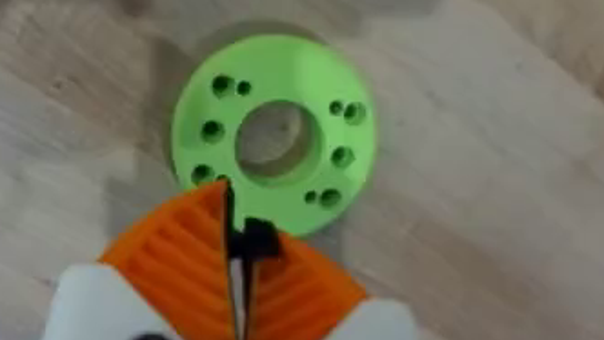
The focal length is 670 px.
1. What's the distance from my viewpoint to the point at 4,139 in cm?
26.8 cm
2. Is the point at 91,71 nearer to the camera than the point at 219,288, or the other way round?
the point at 219,288
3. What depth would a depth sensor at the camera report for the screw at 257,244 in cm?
18.1 cm
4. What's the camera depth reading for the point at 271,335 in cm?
16.1 cm
